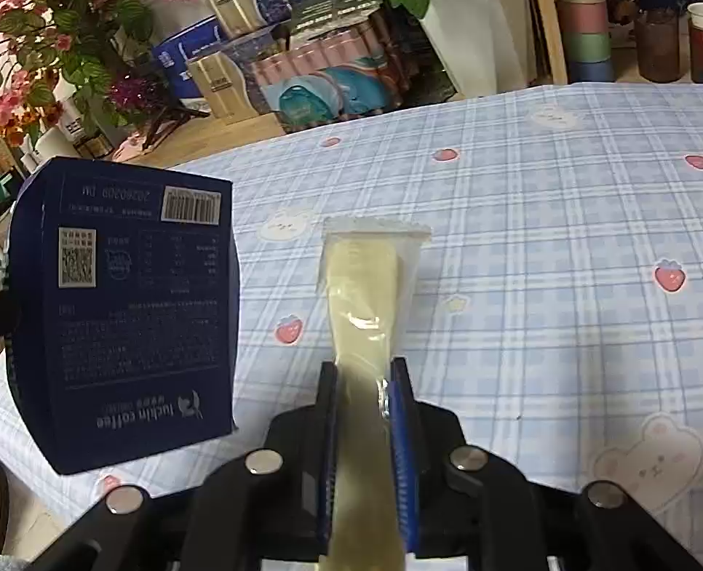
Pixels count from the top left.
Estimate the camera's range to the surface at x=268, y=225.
Approximately 49.2 centimeters.

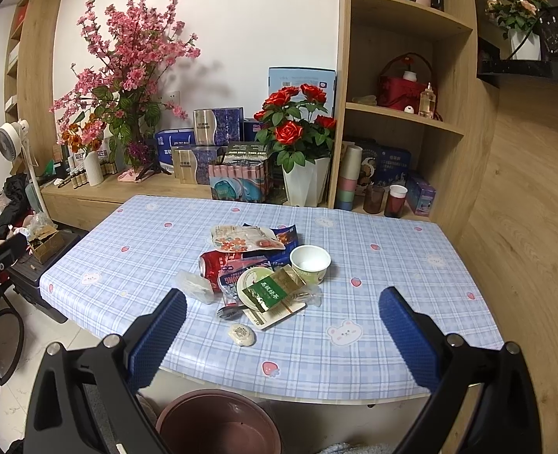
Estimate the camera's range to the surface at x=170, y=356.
Approximately 34.9 centimeters.

